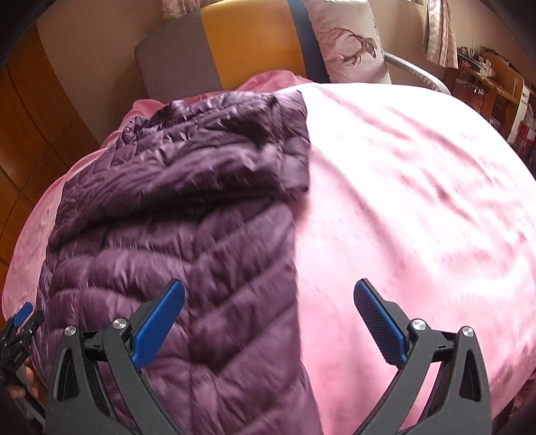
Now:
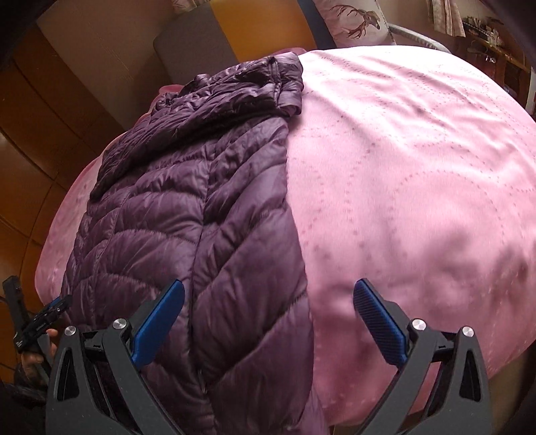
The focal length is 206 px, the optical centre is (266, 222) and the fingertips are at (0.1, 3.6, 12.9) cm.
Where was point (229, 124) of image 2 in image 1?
[211, 201]
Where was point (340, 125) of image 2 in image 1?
[360, 222]
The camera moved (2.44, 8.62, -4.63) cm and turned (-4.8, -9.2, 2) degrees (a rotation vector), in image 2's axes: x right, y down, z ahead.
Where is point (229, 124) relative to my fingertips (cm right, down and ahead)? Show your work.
Same point in image 1: (211, 201)
Lens distortion: too large to triangulate
Depth ≈ 22.4 cm
Right of the camera ≈ -4.5 cm
Down from the camera ≈ -11.8 cm
Offset = (right, down, depth) - fingertips = (-4.5, -11.8, 22.4) - (0.1, 3.6, 12.9) = (-4.6, -15.4, 9.5) cm
If I closed now, would that point be between the fingertips? no
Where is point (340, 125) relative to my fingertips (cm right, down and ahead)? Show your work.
Same point in image 1: (360, 222)
Lens distortion: too large to triangulate
Depth ≈ 19.0 cm
Right of the camera ≈ 7.8 cm
Down from the camera ≈ -10.2 cm
Offset = (right, down, depth) - fingertips = (7.8, -10.2, 19.0) - (0.1, 3.6, 12.9) = (7.7, -13.8, 6.1) cm
If I closed now, would that point be between the fingertips? no
